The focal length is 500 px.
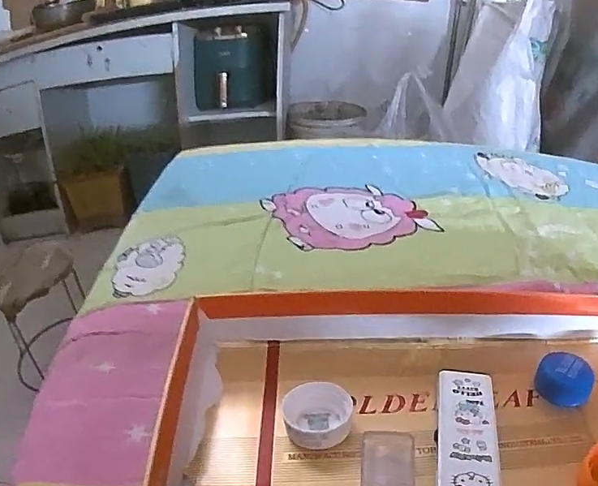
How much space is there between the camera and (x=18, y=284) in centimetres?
103.0

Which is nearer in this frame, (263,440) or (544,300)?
(263,440)

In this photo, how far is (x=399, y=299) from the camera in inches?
9.31

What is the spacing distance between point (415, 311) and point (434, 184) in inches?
8.43

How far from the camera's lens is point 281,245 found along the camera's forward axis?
1.126 ft

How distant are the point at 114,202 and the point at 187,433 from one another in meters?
1.656

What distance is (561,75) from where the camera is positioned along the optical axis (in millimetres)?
1397

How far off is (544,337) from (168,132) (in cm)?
176.3

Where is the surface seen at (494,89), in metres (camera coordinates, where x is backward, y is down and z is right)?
(-1.261, -0.448, 0.504)

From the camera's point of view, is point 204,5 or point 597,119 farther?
point 204,5

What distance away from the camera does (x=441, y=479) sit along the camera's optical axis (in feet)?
0.519

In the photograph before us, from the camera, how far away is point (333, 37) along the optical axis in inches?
71.89

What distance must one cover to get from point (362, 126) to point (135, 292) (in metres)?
1.516

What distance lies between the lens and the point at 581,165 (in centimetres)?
50.3

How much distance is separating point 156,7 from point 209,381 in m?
1.482

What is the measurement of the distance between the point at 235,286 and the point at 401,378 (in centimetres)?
12.4

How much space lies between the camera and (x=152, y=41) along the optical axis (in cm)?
142.0

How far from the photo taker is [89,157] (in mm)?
1776

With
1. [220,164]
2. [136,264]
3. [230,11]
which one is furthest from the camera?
[230,11]

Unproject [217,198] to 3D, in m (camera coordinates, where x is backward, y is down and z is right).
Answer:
(-0.417, -0.039, -0.069)

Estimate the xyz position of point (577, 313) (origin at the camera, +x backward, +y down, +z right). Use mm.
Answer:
(-235, 32, 147)

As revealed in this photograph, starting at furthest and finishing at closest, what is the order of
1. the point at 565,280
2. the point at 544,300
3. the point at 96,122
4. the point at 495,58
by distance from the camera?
the point at 96,122, the point at 495,58, the point at 565,280, the point at 544,300

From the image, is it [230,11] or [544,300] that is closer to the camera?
[544,300]
